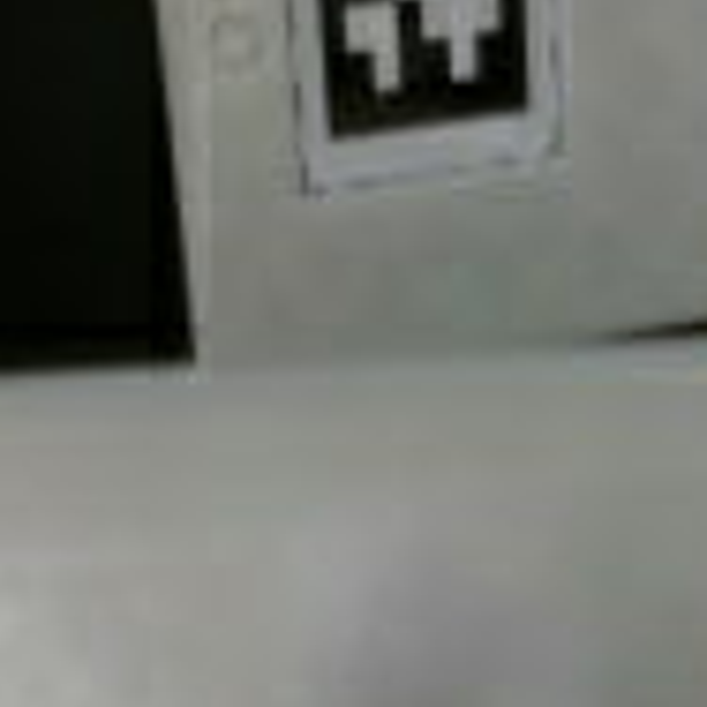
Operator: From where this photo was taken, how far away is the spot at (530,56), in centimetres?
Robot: The camera sees the spot at (530,56) at a depth of 11.4 centimetres.
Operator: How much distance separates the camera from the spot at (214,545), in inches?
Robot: The spot at (214,545) sits 2.9 inches from the camera.
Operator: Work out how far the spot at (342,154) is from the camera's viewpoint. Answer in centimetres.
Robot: The depth of the spot at (342,154) is 11.8 centimetres.
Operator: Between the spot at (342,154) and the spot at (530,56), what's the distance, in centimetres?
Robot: The Euclidean distance from the spot at (342,154) to the spot at (530,56) measures 1.9 centimetres.
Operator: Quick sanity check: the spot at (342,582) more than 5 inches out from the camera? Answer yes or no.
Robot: No.
